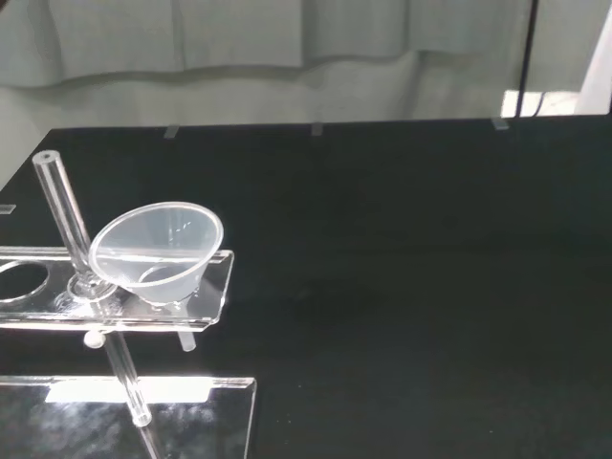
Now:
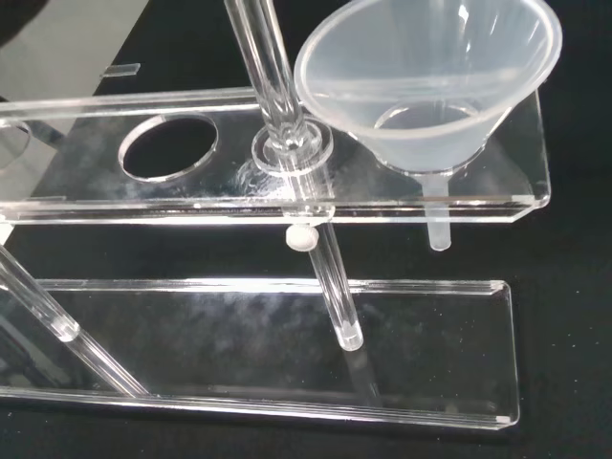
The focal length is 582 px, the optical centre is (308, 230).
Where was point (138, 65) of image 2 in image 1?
[13, 206]
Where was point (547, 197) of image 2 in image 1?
[216, 319]
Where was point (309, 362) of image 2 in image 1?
[110, 436]
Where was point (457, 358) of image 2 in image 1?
[213, 429]
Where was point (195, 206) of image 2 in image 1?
[27, 317]
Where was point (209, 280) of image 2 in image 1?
[44, 377]
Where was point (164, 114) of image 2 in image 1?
[18, 260]
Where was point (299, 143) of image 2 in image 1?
[97, 283]
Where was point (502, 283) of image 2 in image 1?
[252, 379]
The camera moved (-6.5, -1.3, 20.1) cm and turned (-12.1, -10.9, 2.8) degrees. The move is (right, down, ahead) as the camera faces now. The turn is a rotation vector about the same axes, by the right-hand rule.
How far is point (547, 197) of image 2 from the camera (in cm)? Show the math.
In image 1: (216, 319)
Lens distortion: small
Corrected for the turn = (216, 319) rotated by (12.1, 10.9, -2.8) degrees = (330, 196)
Disparity in x = 330 − 547 = -217 px
Pixels from centre = 330 − 308 = 22 px
Depth = (focal length × move right − pixels from centre × move ahead) / disparity = (582 × (-6.5) − 22 × 20.1) / (-217) = (-3783 − 442.2) / (-217) = -4225.2 / (-217) = 19.5 cm
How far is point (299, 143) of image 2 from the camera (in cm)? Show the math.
In image 1: (97, 283)
Lens distortion: small
Corrected for the turn = (97, 283) rotated by (12.1, 10.9, -2.8) degrees = (215, 167)
Disparity in x = 215 − 299 = -84 px
Pixels from centre = 215 − 308 = -93 px
Depth = (focal length × move right − pixels from centre × move ahead) / disparity = (582 × (-6.5) − (-93) × 20.1) / (-84) = (-3783 − (-1869.3)) / (-84) = -1913.7 / (-84) = 22.8 cm
